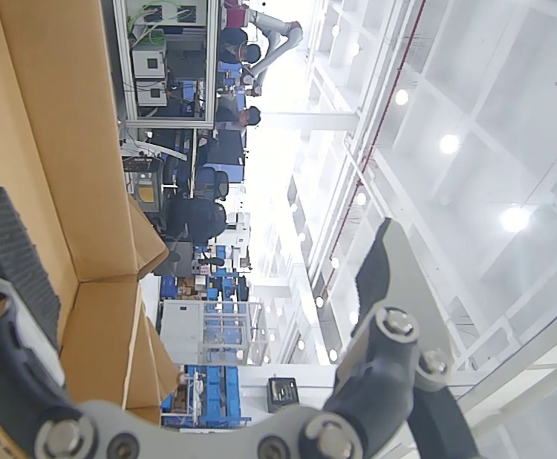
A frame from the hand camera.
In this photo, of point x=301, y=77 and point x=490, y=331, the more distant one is point x=301, y=77.
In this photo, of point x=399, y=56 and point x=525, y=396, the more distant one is point x=399, y=56.
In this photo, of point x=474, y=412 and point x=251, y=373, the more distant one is point x=251, y=373.
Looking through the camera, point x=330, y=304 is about 5.13 m away.
